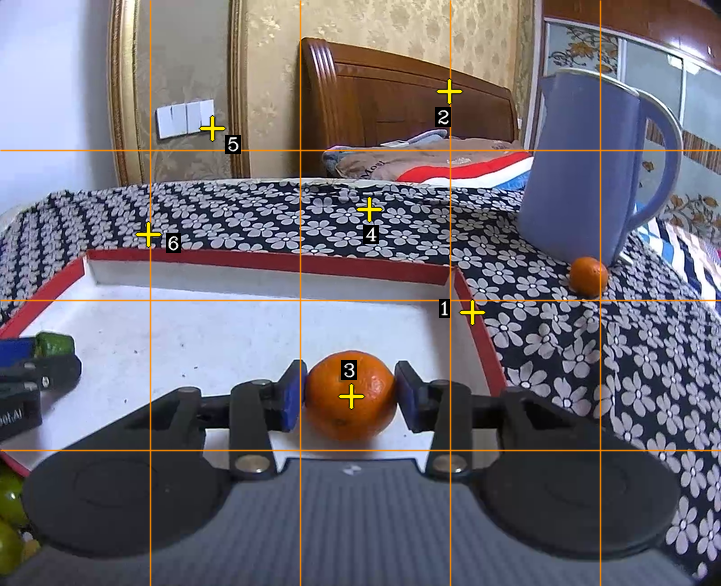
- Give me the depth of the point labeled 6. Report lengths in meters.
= 0.347
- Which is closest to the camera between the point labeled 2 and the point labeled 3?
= point labeled 3
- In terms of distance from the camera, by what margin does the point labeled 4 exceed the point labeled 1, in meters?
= 0.210
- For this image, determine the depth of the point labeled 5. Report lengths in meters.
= 0.854
